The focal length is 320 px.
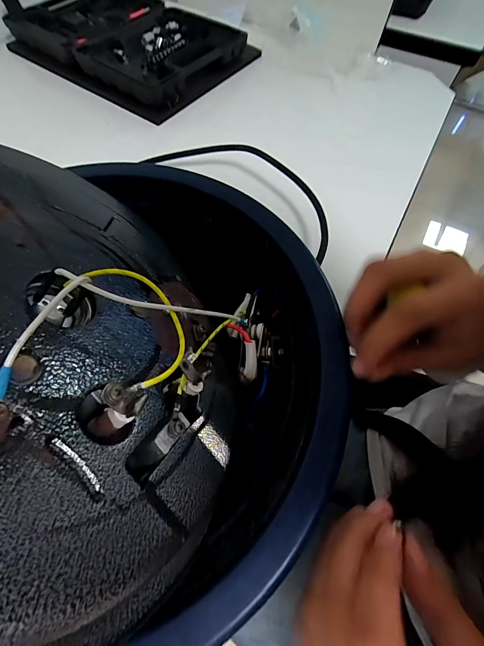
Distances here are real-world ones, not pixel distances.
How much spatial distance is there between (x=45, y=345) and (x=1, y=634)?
89 mm

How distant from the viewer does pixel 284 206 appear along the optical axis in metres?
0.362

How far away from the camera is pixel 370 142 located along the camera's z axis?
0.647m

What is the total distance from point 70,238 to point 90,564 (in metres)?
0.151

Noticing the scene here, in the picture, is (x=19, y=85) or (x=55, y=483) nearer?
(x=55, y=483)

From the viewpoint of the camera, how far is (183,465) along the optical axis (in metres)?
0.161

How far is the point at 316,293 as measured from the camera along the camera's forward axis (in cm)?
20.7

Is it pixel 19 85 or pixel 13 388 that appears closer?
pixel 13 388

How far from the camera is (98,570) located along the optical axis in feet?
0.360

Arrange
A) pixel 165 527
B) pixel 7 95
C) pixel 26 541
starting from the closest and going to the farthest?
pixel 26 541, pixel 165 527, pixel 7 95

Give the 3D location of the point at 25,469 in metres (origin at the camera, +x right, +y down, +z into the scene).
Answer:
(-0.073, 0.049, 0.108)

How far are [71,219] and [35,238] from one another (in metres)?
0.034

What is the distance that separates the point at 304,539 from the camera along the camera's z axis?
15.0 centimetres

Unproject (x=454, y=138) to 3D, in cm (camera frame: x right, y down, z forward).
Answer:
(119.5, -104.4, 183.5)

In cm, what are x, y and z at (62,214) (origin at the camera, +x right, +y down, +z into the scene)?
(-10.7, -6.5, 18.3)

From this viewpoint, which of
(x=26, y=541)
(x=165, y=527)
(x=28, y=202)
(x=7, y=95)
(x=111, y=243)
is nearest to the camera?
(x=26, y=541)

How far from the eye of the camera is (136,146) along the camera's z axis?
432 mm

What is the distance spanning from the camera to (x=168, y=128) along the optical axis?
1.395 feet

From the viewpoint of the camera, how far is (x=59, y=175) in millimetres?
200

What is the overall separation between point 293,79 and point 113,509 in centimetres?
60.2

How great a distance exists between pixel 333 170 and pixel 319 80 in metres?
0.239

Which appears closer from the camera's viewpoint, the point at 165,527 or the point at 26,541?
the point at 26,541

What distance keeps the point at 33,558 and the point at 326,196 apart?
0.836m
